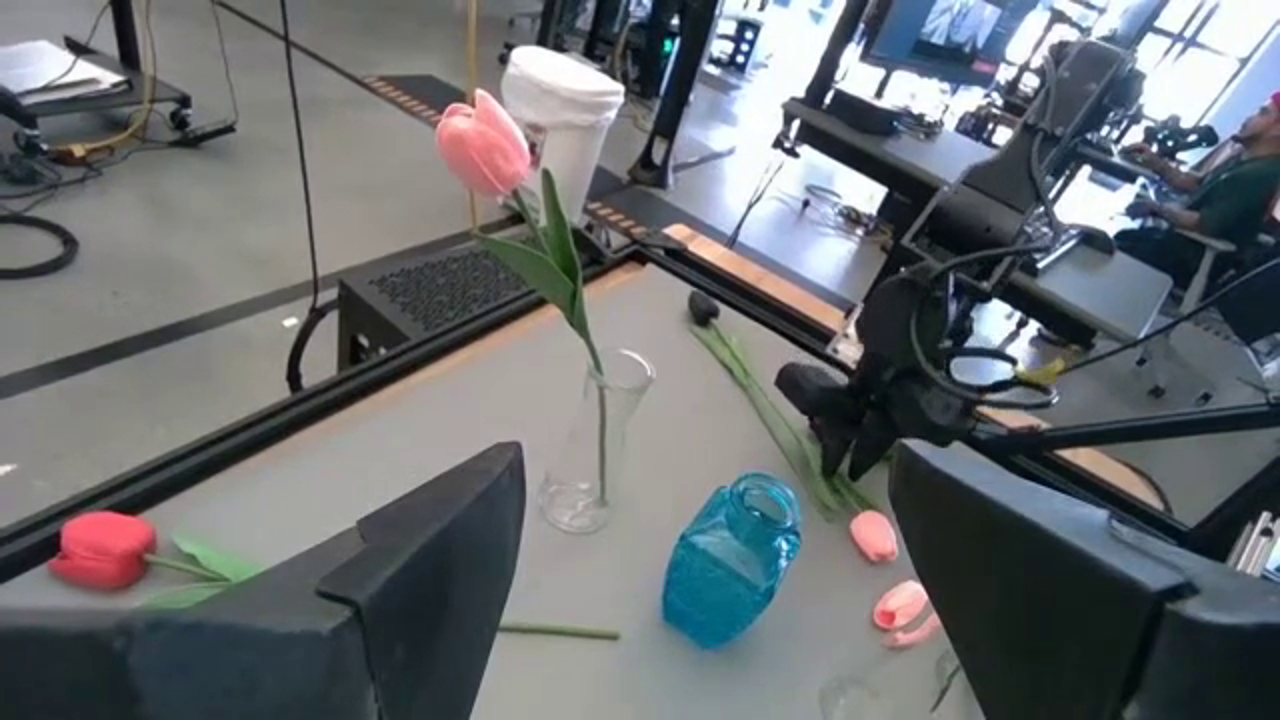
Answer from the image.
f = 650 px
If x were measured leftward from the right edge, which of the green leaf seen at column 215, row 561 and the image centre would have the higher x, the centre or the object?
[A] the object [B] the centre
[A]
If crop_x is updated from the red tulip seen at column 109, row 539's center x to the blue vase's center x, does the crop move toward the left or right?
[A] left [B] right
[B]
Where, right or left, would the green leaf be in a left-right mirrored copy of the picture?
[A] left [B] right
[B]
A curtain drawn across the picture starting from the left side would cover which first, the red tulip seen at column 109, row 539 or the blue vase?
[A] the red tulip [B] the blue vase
[A]
